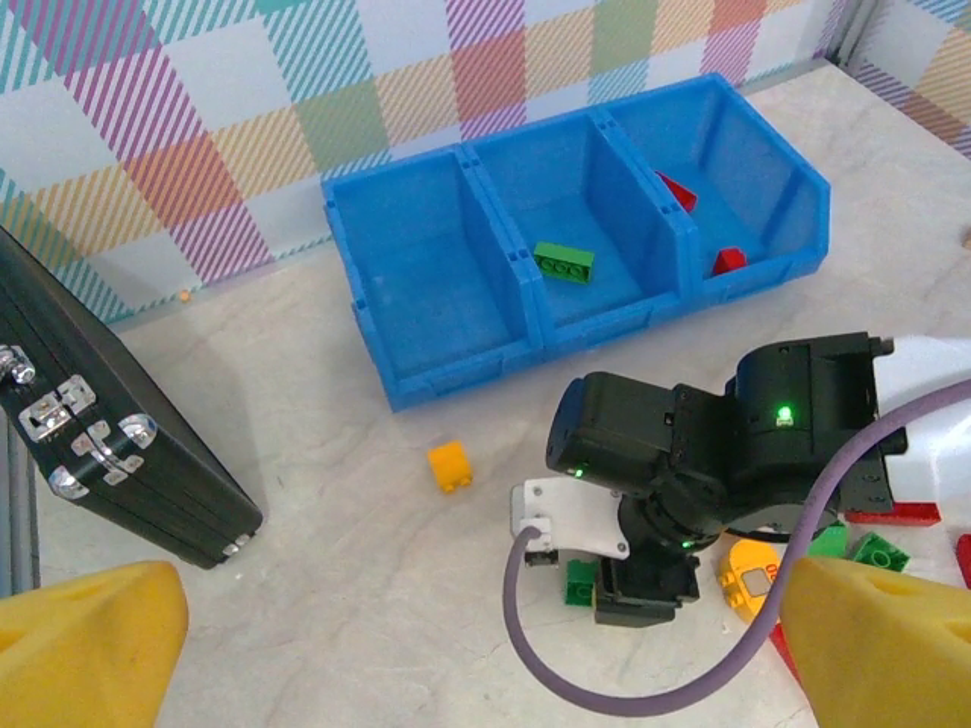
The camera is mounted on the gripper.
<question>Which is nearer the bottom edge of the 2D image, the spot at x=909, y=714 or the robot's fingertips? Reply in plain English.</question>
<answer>The spot at x=909, y=714 is closer to the bottom edge than the robot's fingertips.</answer>
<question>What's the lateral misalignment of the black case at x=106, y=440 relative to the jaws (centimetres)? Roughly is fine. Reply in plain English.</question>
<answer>The lateral move that lines the hand up with the black case at x=106, y=440 is 22 cm left.</answer>
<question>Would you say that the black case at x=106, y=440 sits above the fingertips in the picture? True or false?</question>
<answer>True.</answer>
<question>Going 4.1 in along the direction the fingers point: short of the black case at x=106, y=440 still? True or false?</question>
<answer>True</answer>
